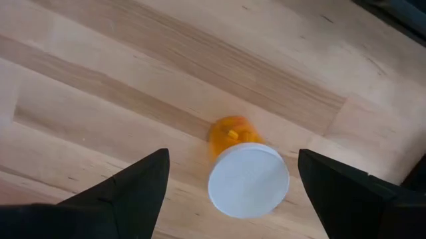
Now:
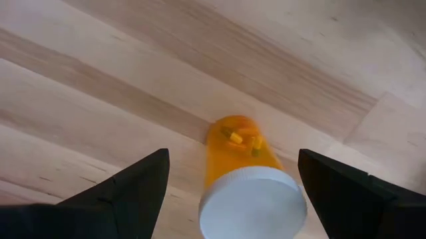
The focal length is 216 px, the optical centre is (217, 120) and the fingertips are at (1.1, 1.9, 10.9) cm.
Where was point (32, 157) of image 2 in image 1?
[62, 159]
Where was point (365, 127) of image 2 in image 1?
[338, 122]
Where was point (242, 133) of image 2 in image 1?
[238, 130]
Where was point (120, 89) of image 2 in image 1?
[138, 97]
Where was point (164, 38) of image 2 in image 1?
[172, 56]
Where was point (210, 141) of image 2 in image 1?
[211, 139]
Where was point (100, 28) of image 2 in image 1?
[123, 50]
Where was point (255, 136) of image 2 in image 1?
[249, 132]
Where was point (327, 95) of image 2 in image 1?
[305, 97]
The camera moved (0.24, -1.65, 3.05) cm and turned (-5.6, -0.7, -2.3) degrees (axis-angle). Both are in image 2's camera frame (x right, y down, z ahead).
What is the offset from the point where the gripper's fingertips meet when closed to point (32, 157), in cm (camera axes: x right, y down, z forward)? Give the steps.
Same point in image 1: (62, 159)
Lens distortion: small
Without the rotation = (62, 159) rotated by (5.6, 0.7, 2.3) degrees = (67, 131)
Disparity in x = 67 − 32 = 35 px
Pixels from centre = 67 − 217 = -150 px
Depth = (focal length × move right − pixels from centre × move ahead) ÷ disparity = (216 × 0.24 − (-150) × 3.05) ÷ 35 = (51.84 − (-457.5)) ÷ 35 = 509.34 ÷ 35 = 14.6 cm
Right of the camera ≈ -12.7 cm
Down from the camera ≈ 2.6 cm
From the fingertips = (right, down, depth) − fingertips = (-12.7, 2.6, 14.6) − (1.1, 1.9, 10.9) = (-13.8, 0.7, 3.7) cm
Between the fingers? no
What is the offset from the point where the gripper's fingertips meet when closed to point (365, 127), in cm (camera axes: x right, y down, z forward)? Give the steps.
Same point in image 1: (338, 122)
Lens distortion: small
Without the rotation = (338, 122) rotated by (5.6, 0.7, 2.3) degrees = (342, 106)
Disparity in x = 342 − 365 = -23 px
Pixels from centre = 342 − 217 = 125 px
Depth = (focal length × move right − pixels from centre × move ahead) ÷ disparity = (216 × 0.24 − 125 × 3.05) ÷ (-23) = (51.84 − 381.25) ÷ (-23) = -329.41 ÷ (-23) = 14.3 cm
Right of the camera = (x − centre x) × depth ÷ focal length = (365 − 217) × 14.3 ÷ 216 = 9.8 cm
Down from the camera = (y − centre y) × depth ÷ focal length = (127 − 120) × 14.3 ÷ 216 = 0.5 cm
From the fingertips = (right, down, depth) − fingertips = (9.8, 0.5, 14.3) − (1.1, 1.9, 10.9) = (8.7, -1.4, 3.4) cm
Between the fingers? no
